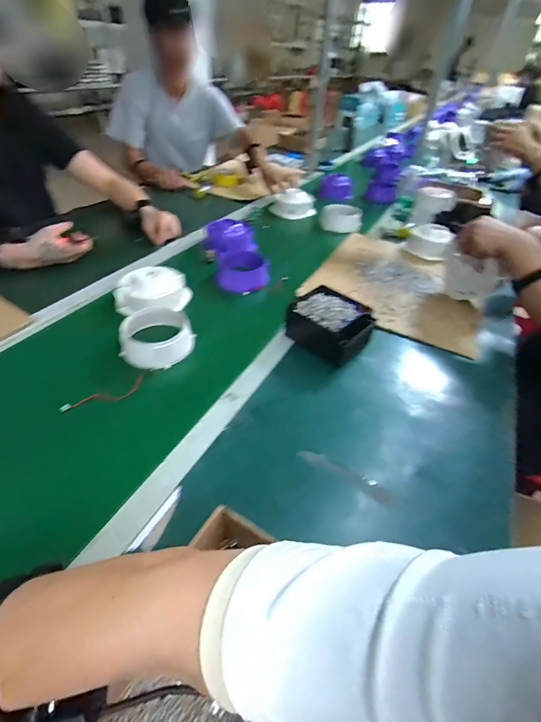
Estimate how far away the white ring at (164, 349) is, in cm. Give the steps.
Edge pixels: (118, 339), (195, 339)
True span ≈ 14.2 cm
Apparent span = 195 - 118 = 77 px
Focal length ≈ 340 px
Distance = focal length · true span / apparent span = 340 · 14.2 / 77 = 62.7 cm
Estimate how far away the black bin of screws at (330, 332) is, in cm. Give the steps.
Edge pixels: (290, 304), (366, 345)
True span ≈ 16.6 cm
Apparent span = √((366 - 290)² + (345 - 304)²) = 86 px
Distance = focal length · true span / apparent span = 340 · 16.6 / 86 = 65.6 cm
